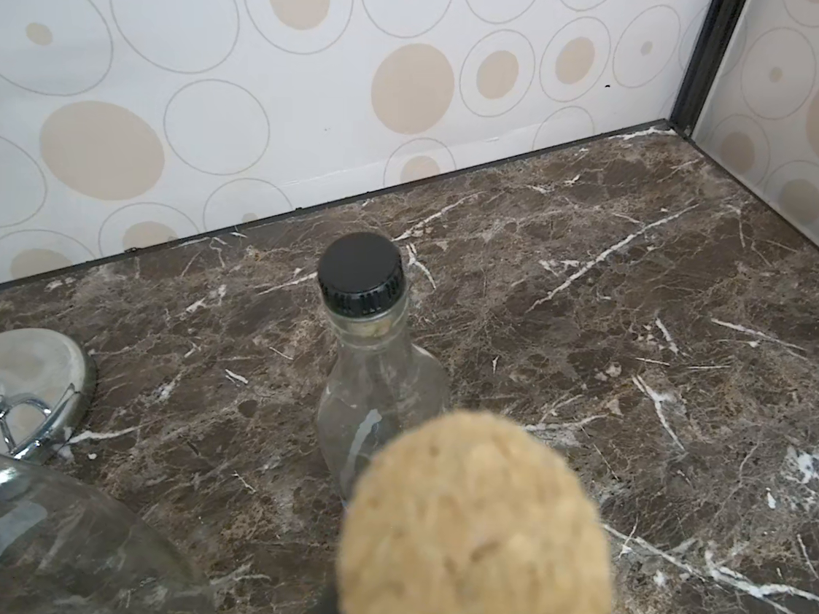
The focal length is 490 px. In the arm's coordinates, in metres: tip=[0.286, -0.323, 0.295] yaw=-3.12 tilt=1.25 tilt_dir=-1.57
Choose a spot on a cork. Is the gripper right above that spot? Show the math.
Cork: pixel (471, 553)
Spot straight below the gripper: (454, 553)
Offset right in the picture ~ 0.000 m
Offset up in the picture ~ -0.014 m
Picture right, in the arm's axes = (cos(yaw), sin(yaw)) = (cos(-3.12), sin(-3.12)) = (-1.000, -0.022)
Picture up, in the arm's axes = (-sin(yaw), cos(yaw)) = (0.022, -1.000)
Move = offset right * picture right + offset up * picture up = 0.000 * (-1.000, -0.022) + (-0.014) * (0.022, -1.000) = (0.000, 0.014) m
Target = tip + move = (0.286, -0.323) + (0.000, 0.014) = (0.286, -0.309) m
Distance to move = sqrt(0.000**2 + 0.014**2) = 0.014 m
Lined up (within 0.02 m)? 0.014 < 0.02, so yes
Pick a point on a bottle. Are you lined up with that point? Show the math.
Bottle: pixel (389, 383)
Spot straight below the gripper: (454, 553)
Offset right in the picture ~ -0.022 m
Offset up in the picture ~ 0.079 m
Picture right, in the arm's axes = (cos(yaw), sin(yaw)) = (cos(-3.12), sin(-3.12)) = (-1.000, -0.022)
Picture up, in the arm's axes = (-sin(yaw), cos(yaw)) = (0.022, -1.000)
Move = offset right * picture right + offset up * picture up = -0.022 * (-1.000, -0.022) + 0.079 * (0.022, -1.000) = (0.024, -0.079) m
Target = tip + move = (0.286, -0.323) + (0.024, -0.079) = (0.310, -0.402) m
Distance to move = sqrt(0.024**2 + (-0.079)**2) = 0.083 m
Lined up (within 0.02 m)? 0.083 >= 0.02, so no
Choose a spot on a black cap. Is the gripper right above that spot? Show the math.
Black cap: pixel (359, 265)
Spot straight below the gripper: (454, 553)
Offset right in the picture ~ -0.031 m
Offset up in the picture ~ 0.087 m
Picture right, in the arm's axes = (cos(yaw), sin(yaw)) = (cos(-3.12), sin(-3.12)) = (-1.000, -0.022)
Picture up, in the arm's axes = (-sin(yaw), cos(yaw)) = (0.022, -1.000)
Move = offset right * picture right + offset up * picture up = -0.031 * (-1.000, -0.022) + 0.087 * (0.022, -1.000) = (0.033, -0.086) m
Target = tip + move = (0.286, -0.323) + (0.033, -0.086) = (0.319, -0.409) m
Distance to move = sqrt(0.033**2 + (-0.086)**2) = 0.092 m
Lined up (within 0.02 m)? 0.092 >= 0.02, so no
